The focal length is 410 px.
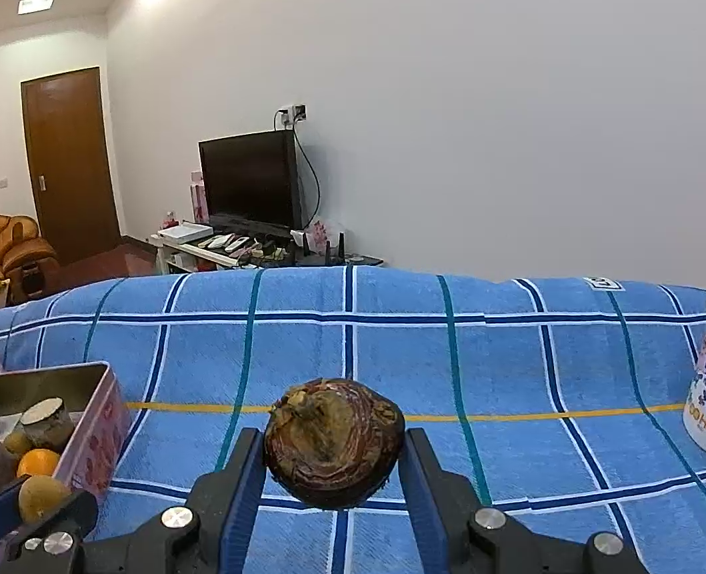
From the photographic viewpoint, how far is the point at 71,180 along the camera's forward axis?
11.353ft

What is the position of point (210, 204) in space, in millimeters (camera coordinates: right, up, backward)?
(-803, 485, -2210)

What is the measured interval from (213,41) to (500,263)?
204.8 cm

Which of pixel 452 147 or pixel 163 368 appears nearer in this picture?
pixel 163 368

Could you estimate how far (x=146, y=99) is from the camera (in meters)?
2.832

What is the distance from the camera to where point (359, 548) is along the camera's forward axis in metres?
0.170

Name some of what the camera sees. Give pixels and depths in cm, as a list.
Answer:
- dark brown wrinkled fruit (335,452): 9.9 cm
- tin (105,402): 22.9 cm
- blue checked cloth (525,409): 27.0 cm
- lemon (42,497): 11.0 cm
- TV (252,182): 189.8 cm

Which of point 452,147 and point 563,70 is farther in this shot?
point 452,147

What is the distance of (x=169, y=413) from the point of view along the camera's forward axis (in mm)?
273

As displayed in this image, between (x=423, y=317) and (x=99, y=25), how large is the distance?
16.299 feet

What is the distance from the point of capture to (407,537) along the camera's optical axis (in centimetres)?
17.6

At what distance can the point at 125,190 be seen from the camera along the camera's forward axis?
367.4 cm

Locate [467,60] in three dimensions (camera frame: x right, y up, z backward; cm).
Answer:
(38.3, 75.8, -117.4)

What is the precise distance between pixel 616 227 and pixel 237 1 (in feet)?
6.952

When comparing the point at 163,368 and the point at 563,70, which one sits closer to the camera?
the point at 163,368

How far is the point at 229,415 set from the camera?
27.0cm

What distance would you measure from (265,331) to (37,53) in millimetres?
4719

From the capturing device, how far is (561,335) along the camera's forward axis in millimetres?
295
